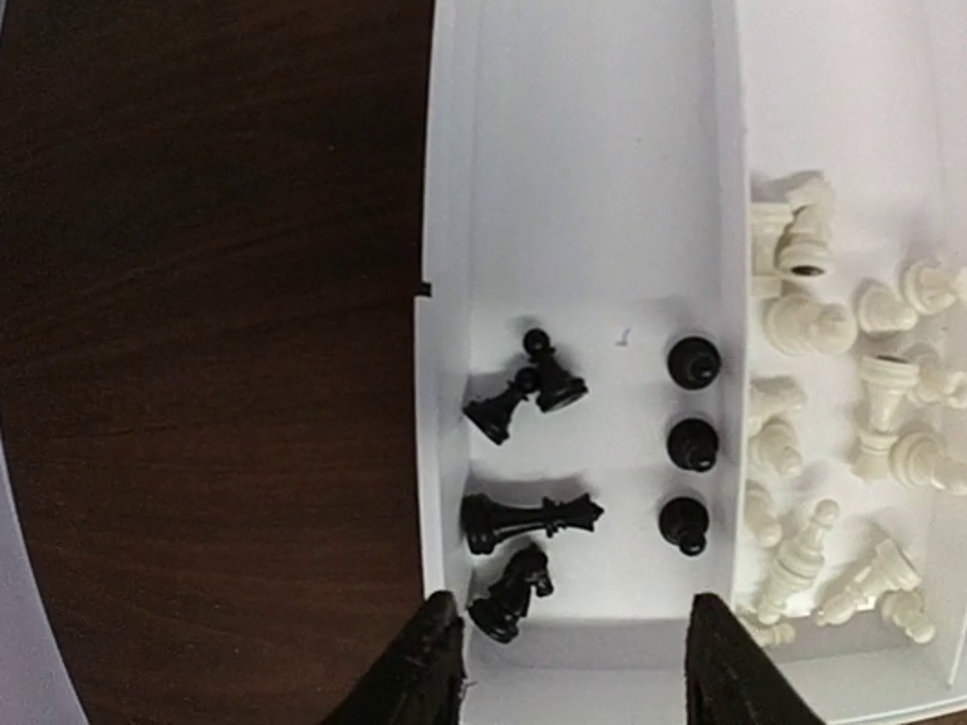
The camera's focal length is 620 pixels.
1. The white chessmen @ (799, 561) right of the gripper? True or false?
true
2. I'm trying to aim at the white divided tray @ (676, 30) — tell me the sideways and up/down shift. Report lengths in centimeters. Round it. Number only. Positive means left and down.
[-3, -9]
3. Say whether the black chessman @ (499, 614) is left of the gripper. True or false?
true
4. How much more must the gripper move forward for its fingers to be level with the white divided tray @ (676, 30), in centimeters? Round it. Number only.
14
5. How far must the jaws travel forward to reach the level of the black chessman @ (499, 614), in centimeters? Round it. Number only.
5
